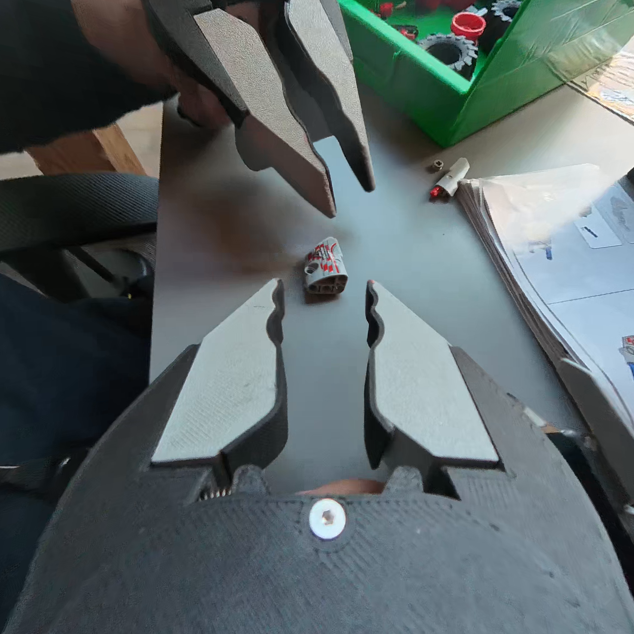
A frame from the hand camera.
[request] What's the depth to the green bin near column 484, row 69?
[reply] 17.1cm.
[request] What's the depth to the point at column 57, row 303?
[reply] 25.3cm.
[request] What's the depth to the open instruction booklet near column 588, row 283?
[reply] 18.3cm.
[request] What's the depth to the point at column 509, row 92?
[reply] 21.9cm.
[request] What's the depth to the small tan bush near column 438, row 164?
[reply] 22.9cm.
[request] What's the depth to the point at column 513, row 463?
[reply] 6.1cm.
